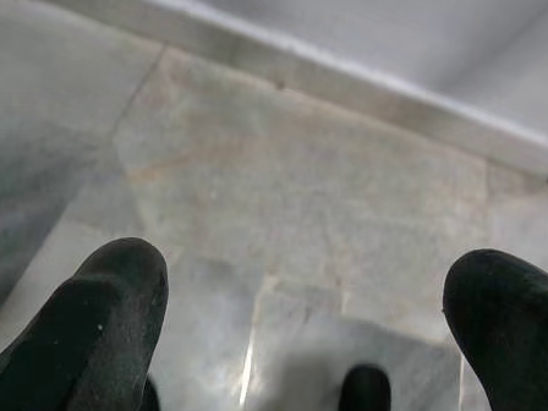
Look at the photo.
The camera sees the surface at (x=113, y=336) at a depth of 6.9 cm.
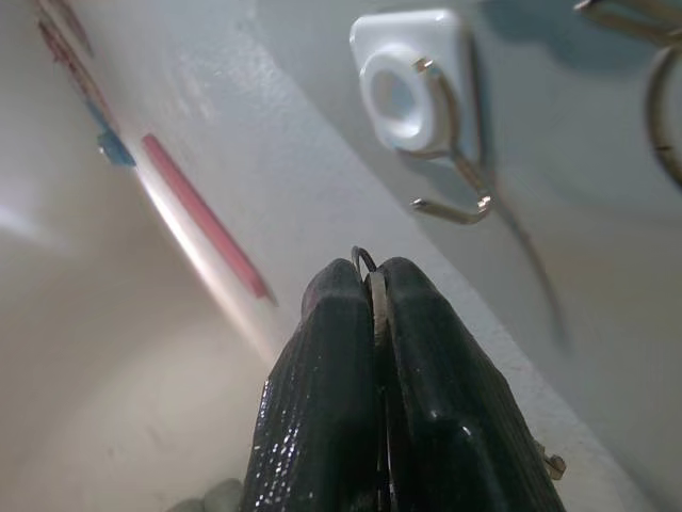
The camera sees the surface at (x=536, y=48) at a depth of 8.1 cm.
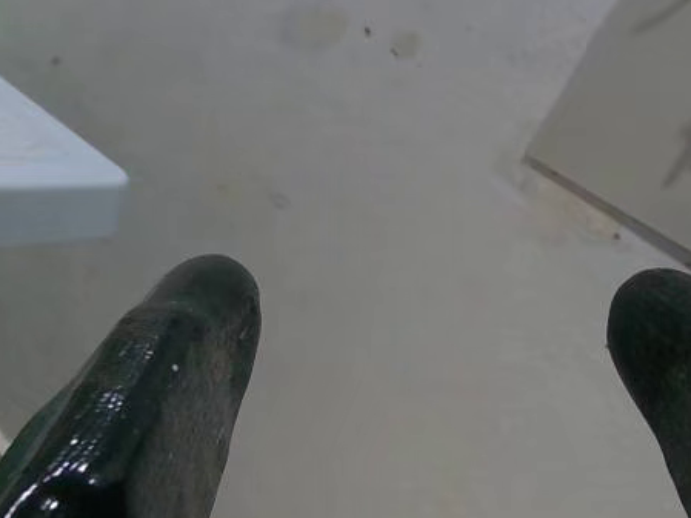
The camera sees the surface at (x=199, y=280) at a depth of 9.3 cm.
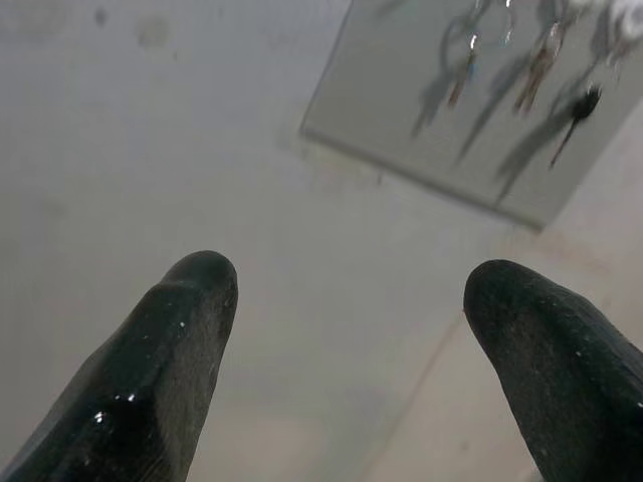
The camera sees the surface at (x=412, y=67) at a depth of 37.5 cm.
